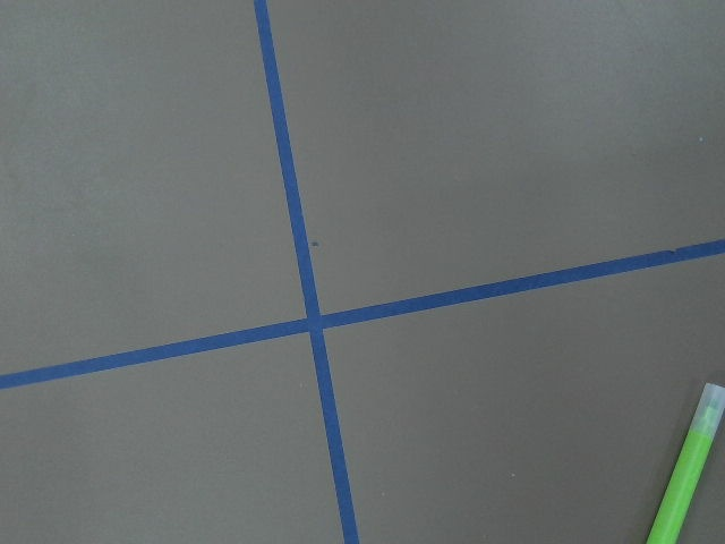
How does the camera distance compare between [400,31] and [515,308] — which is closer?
[515,308]

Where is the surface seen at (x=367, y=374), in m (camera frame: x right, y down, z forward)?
(0.004, 0.074, 0.387)

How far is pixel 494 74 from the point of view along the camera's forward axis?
412 millimetres

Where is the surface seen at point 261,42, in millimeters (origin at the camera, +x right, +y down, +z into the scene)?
(-82, -187, 424)

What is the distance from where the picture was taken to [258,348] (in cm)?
39.3

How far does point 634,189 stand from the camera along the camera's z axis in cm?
39.6

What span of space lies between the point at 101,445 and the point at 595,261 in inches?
15.39

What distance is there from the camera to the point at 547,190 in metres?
0.399

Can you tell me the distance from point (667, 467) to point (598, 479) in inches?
1.95

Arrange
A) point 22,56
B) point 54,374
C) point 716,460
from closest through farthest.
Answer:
1. point 716,460
2. point 54,374
3. point 22,56

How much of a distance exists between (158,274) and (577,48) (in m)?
0.371

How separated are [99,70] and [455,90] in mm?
289

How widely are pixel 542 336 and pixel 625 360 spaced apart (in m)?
0.062

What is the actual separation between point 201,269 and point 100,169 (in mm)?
116

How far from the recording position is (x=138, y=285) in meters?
0.403

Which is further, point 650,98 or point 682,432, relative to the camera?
point 650,98

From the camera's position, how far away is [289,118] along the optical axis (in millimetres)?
415

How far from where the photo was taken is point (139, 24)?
1.413ft

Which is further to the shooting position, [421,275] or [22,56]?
[22,56]

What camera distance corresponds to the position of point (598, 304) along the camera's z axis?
1.268 ft

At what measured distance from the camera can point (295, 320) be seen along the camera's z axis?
1.294 ft

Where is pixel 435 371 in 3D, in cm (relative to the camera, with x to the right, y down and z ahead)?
(5.4, 7.1, 38.5)

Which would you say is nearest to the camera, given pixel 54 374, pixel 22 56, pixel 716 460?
pixel 716 460
